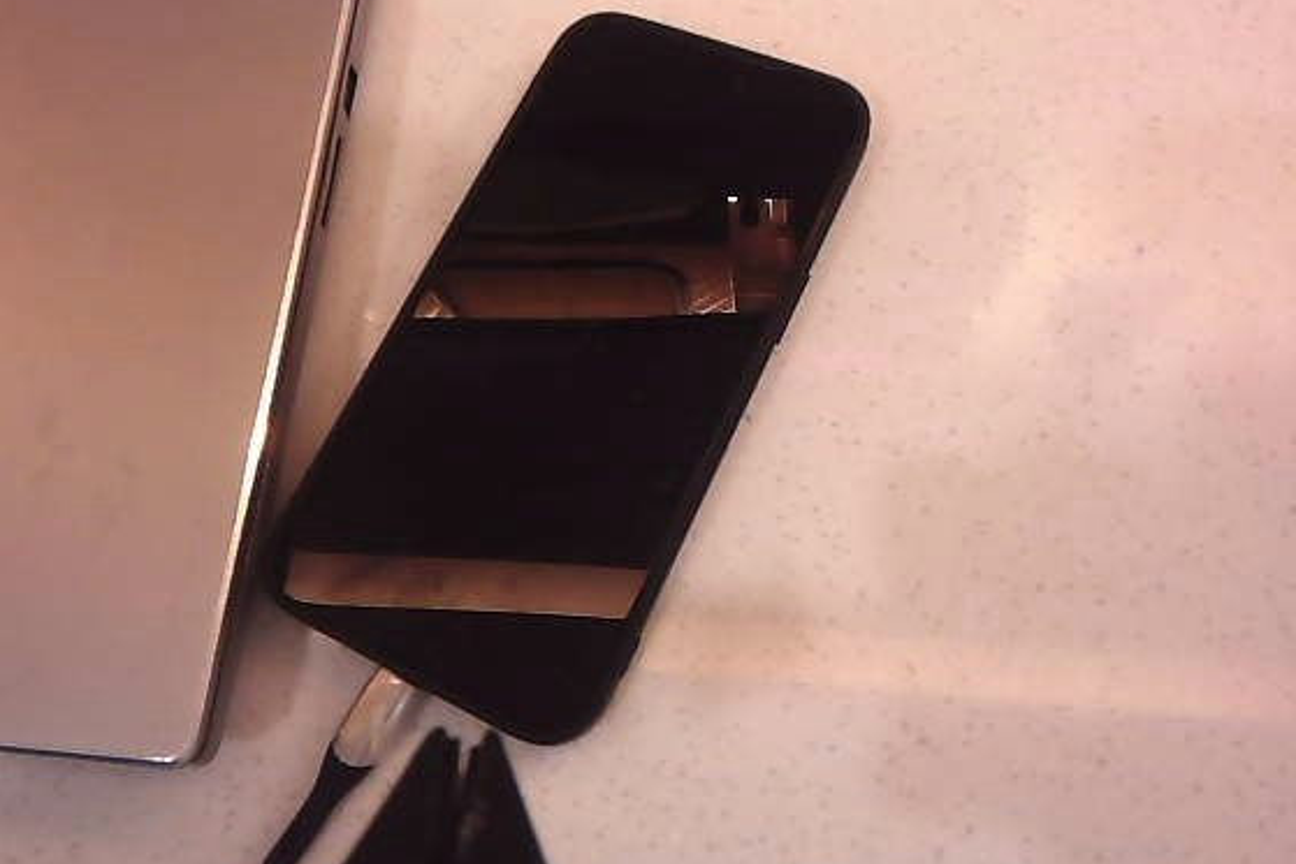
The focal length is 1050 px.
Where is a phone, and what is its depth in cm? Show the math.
Position in the image: (578, 371)
Opposite edges: (408, 685), (728, 44)
Span in pixels = sqrt((728 - 408)^2 + (685 - 44)^2) = 716 px
Physical span ≈ 16.7 cm
Depth = focal length * physical span / span in pixels = 1050 * 16.7 / 716 = 24.5 cm
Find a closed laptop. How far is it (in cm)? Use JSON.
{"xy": [45, 276], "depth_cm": 24.6}
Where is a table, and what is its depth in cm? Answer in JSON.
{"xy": [1062, 513], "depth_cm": 21.6}
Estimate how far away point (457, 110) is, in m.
0.275
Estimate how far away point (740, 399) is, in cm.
22.6
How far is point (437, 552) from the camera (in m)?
0.221
